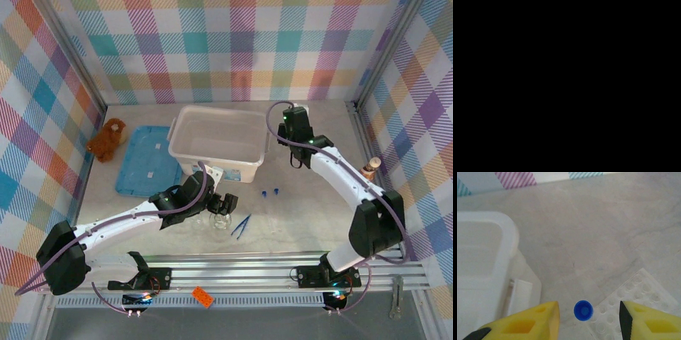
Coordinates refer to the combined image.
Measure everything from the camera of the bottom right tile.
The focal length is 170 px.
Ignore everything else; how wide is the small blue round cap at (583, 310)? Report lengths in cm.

About 1.5 cm.

